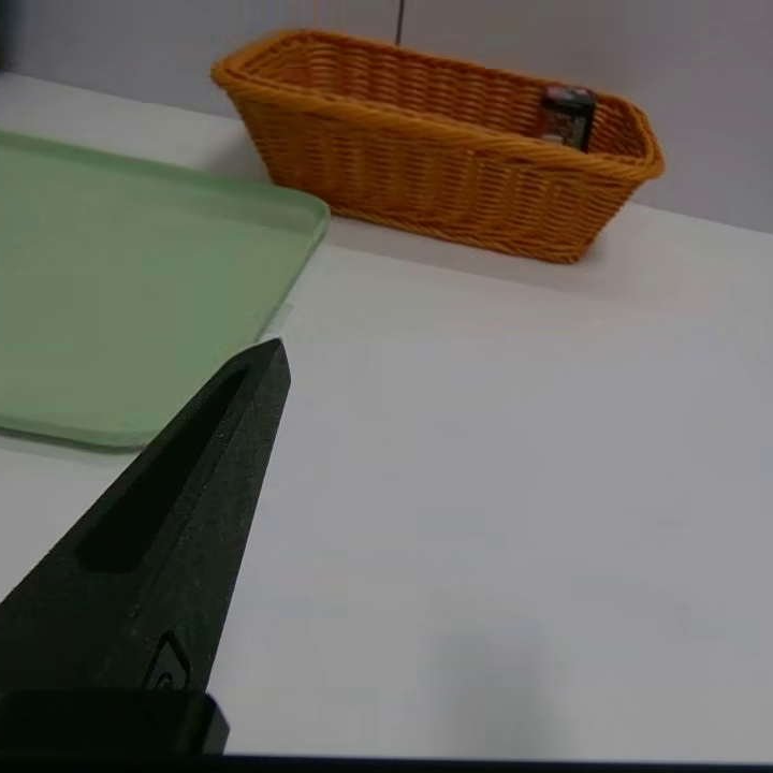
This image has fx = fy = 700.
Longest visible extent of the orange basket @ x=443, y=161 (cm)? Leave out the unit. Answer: 26.5
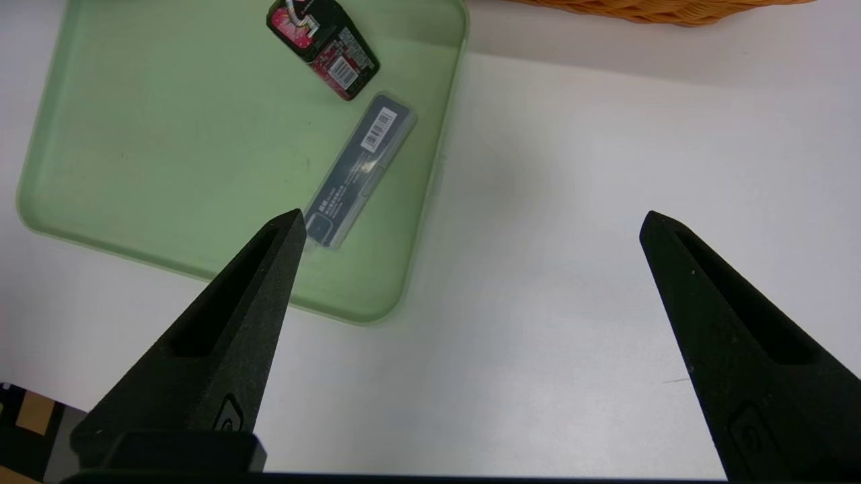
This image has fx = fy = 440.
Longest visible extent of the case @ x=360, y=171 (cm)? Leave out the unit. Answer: 12.3
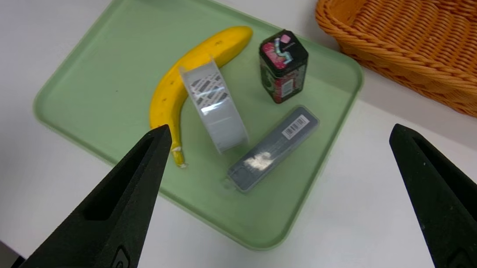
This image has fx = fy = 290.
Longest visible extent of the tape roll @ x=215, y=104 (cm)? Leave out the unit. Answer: 8.8
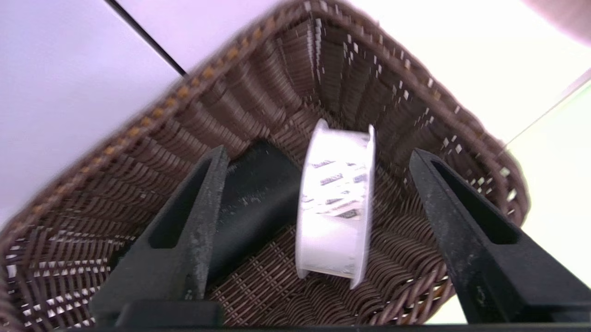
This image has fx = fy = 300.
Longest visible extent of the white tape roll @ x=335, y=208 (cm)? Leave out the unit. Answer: 8.7
